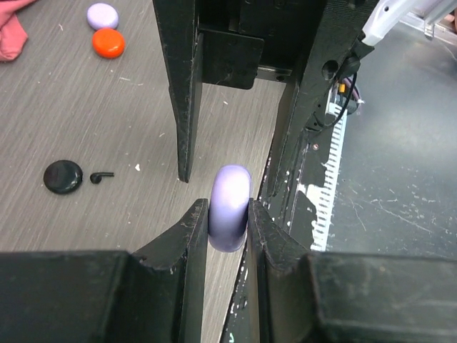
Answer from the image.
### Planning a pinch grasp: is the orange disc narrower than the 10 centimetres finger gap?
(a) Yes
(b) No
(a)

### Find the distance between the orange disc and the camera.
(a) 44.5 centimetres
(b) 29.8 centimetres
(c) 13.3 centimetres
(d) 19.9 centimetres
(a)

